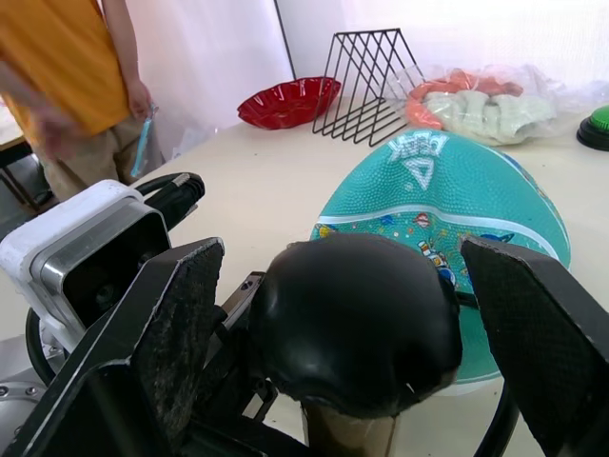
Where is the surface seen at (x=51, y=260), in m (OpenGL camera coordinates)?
(-0.083, -0.012, -0.120)

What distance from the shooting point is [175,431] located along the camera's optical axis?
0.068 meters

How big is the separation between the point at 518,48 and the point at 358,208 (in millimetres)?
597

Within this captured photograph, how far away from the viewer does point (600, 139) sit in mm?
456

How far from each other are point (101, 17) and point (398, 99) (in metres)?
0.881

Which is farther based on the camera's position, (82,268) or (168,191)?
(168,191)

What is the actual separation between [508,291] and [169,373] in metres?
0.071

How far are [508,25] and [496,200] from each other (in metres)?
0.606

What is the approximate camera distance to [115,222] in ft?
0.446

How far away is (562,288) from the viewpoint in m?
0.067

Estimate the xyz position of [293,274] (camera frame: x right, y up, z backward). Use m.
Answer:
(-0.002, -0.011, -0.085)

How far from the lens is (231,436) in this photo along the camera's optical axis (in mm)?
101

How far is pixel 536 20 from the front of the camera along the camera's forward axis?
62.1 centimetres

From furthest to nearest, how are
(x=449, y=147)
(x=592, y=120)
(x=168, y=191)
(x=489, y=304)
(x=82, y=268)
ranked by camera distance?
(x=592, y=120) → (x=449, y=147) → (x=168, y=191) → (x=82, y=268) → (x=489, y=304)

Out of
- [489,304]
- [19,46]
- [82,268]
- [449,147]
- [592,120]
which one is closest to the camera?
[489,304]

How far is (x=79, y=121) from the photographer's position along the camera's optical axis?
3.393 feet

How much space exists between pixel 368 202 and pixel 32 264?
0.211 meters

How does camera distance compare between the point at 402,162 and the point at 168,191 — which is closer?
the point at 168,191

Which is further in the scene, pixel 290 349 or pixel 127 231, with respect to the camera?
pixel 127 231

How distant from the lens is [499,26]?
65.9 centimetres

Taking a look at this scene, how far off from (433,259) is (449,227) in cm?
3.0

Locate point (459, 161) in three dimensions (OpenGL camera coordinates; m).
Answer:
(0.098, 0.040, -0.233)

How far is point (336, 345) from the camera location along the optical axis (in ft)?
0.236
